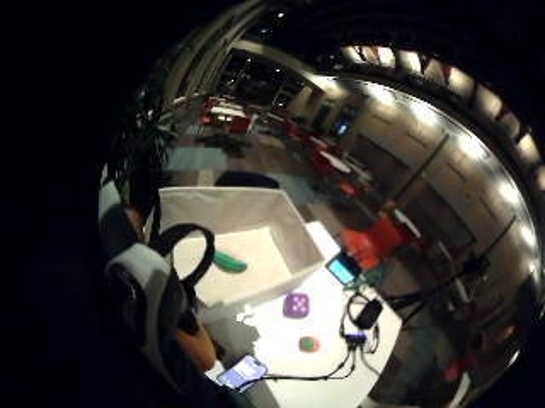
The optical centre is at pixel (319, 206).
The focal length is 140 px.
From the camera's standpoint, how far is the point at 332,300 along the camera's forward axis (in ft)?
1.533
